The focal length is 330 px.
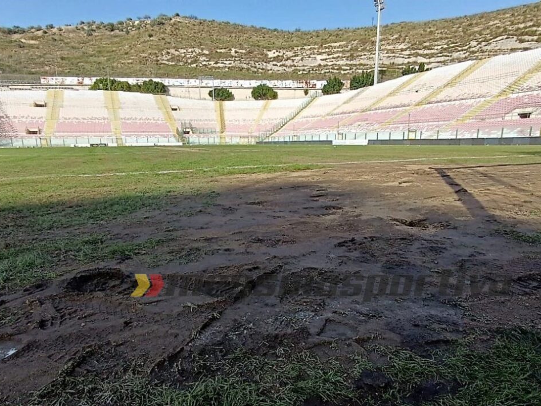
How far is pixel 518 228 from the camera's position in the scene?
3.09 meters

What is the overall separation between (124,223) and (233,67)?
83038 millimetres

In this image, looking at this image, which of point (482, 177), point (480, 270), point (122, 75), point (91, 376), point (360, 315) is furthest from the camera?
point (122, 75)

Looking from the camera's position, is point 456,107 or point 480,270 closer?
point 480,270

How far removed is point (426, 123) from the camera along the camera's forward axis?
3217cm

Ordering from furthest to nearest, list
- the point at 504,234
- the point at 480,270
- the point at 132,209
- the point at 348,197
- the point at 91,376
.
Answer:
the point at 348,197 → the point at 132,209 → the point at 504,234 → the point at 480,270 → the point at 91,376

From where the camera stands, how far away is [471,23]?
7656cm

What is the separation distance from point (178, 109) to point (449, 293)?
5128 cm

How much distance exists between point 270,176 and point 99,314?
218 inches

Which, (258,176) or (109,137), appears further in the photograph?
(109,137)

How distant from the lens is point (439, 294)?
189 centimetres

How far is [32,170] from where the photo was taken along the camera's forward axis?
8.83 m

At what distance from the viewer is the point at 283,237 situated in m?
2.93

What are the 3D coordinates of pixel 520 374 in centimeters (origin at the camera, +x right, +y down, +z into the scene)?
(93, 64, 125)

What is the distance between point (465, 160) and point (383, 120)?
27.6 metres

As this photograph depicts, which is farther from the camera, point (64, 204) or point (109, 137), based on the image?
point (109, 137)

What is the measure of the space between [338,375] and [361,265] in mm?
1121

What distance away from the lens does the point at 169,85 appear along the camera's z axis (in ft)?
188

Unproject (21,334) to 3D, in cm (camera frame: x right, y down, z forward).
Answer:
(-115, 61, 148)

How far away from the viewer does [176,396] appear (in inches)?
44.9

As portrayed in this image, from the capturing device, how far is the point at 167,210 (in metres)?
3.90

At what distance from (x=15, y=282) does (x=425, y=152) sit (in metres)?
16.5

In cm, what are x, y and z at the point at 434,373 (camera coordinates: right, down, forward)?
(62, 64, 126)
